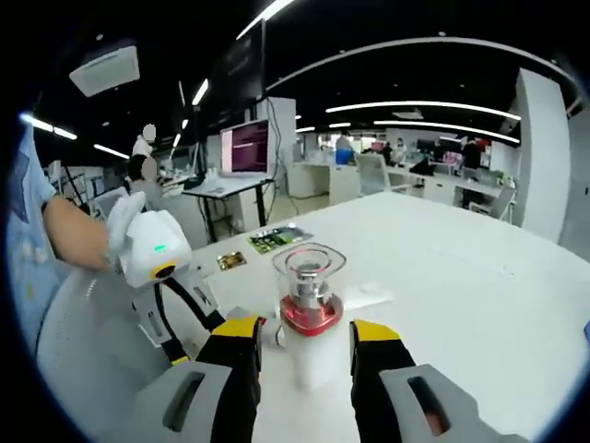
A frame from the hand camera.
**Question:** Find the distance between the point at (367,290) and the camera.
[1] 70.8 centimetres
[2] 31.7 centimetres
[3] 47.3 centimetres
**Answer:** 2

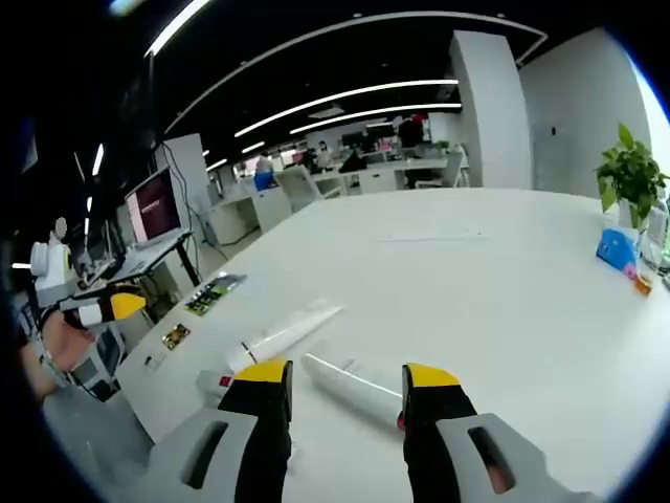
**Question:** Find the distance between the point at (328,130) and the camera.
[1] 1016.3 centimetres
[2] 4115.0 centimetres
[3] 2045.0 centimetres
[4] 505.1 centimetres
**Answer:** 4

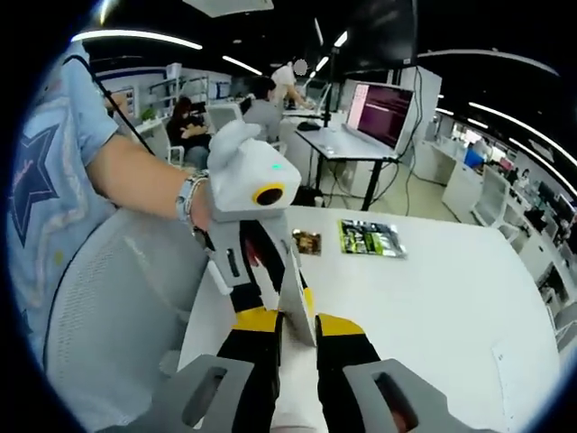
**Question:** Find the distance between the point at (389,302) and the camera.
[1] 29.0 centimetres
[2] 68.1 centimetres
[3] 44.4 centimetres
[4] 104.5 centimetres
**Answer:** 1

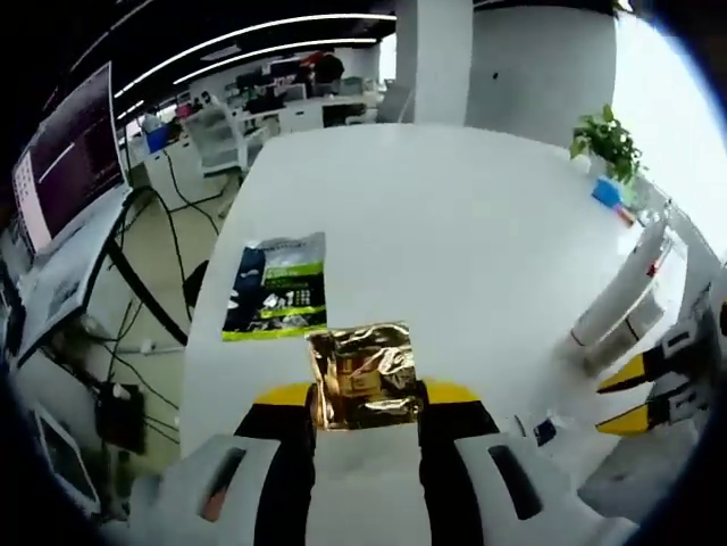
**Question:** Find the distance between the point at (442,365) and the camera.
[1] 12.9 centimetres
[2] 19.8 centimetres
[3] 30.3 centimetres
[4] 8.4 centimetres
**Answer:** 2

